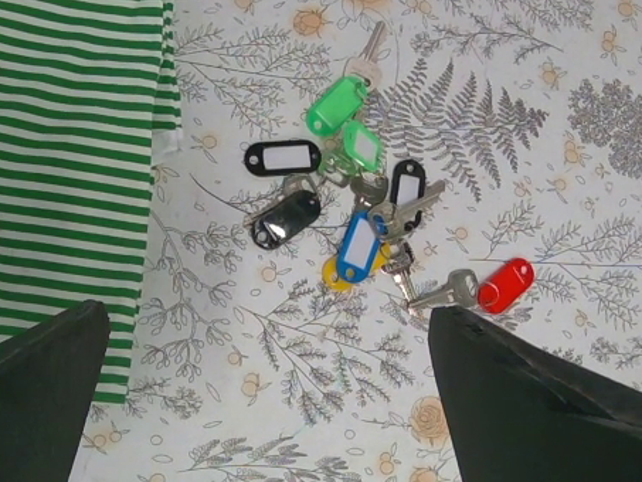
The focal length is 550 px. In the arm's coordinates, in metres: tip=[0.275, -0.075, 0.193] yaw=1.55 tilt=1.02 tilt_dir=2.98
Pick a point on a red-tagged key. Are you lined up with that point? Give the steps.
Red-tagged key: pixel (510, 282)
Spot straight below the gripper: (203, 320)
Error right in the image ≈ 0.203 m
Error up in the image ≈ 0.025 m
Image right, in the arm's axes = (cos(yaw), sin(yaw)) = (cos(1.55), sin(1.55)) = (0.021, 1.000)
Image up, in the arm's axes = (-sin(yaw), cos(yaw)) = (-1.000, 0.021)
Move = error right × image right + error up × image up = 0.203 × (0.021, 1.000) + 0.025 × (-1.000, 0.021) = (-0.021, 0.204) m
Target = tip + move = (0.275, -0.075) + (-0.021, 0.204) = (0.254, 0.129) m
Length of the move = √((-0.021)² + 0.204²) = 0.205 m
Lined up (within 0.02 m)? 0.205 ≥ 0.02, so no
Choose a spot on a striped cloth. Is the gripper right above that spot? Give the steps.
Striped cloth: pixel (0, 74)
Spot straight below the gripper: (203, 320)
Error right in the image ≈ -0.118 m
Error up in the image ≈ 0.137 m
Image right, in the arm's axes = (cos(yaw), sin(yaw)) = (cos(1.55), sin(1.55)) = (0.021, 1.000)
Image up, in the arm's axes = (-sin(yaw), cos(yaw)) = (-1.000, 0.021)
Move = error right × image right + error up × image up = -0.118 × (0.021, 1.000) + 0.137 × (-1.000, 0.021) = (-0.139, -0.115) m
Target = tip + move = (0.275, -0.075) + (-0.139, -0.115) = (0.136, -0.190) m
Length of the move = √((-0.139)² + (-0.115)²) = 0.180 m
Lined up (within 0.02 m)? 0.180 ≥ 0.02, so no
